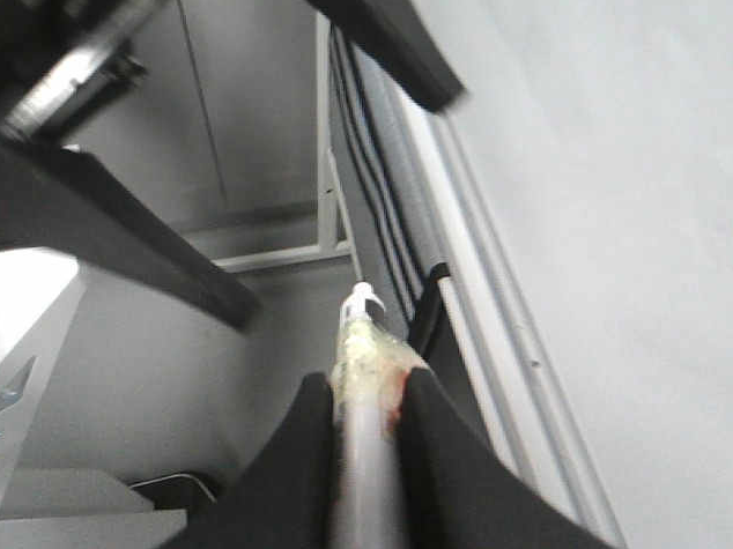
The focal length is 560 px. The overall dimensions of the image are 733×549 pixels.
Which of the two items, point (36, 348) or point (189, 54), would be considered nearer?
point (36, 348)

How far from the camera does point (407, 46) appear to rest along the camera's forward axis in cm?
12.7

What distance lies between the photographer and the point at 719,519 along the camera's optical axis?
0.17 metres

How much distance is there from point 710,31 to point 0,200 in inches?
6.95

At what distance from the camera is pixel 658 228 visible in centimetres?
17.8

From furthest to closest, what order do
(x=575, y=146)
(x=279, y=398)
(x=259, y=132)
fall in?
(x=279, y=398), (x=259, y=132), (x=575, y=146)

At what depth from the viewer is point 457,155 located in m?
0.34

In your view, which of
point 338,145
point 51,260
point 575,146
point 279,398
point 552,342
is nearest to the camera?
point 575,146

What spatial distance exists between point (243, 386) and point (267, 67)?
0.61 metres

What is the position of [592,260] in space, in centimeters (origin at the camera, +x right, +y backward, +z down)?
(8.6, -21.5, -0.5)

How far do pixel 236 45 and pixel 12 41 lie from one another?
76.3cm

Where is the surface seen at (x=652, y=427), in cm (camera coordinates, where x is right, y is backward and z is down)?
(9.9, -19.7, 5.2)

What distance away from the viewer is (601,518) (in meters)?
0.23

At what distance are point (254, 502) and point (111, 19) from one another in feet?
0.37

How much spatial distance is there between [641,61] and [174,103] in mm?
855

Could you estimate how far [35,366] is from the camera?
16.05 inches

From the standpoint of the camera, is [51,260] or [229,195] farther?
[229,195]

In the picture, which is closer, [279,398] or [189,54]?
[189,54]

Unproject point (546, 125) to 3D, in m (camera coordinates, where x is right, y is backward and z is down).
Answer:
(0.074, -0.232, -0.061)

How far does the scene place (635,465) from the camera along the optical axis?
0.693 ft

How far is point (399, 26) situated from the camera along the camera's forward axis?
0.413 ft

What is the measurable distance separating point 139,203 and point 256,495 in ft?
0.30

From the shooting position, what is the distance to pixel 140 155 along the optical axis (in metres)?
1.00
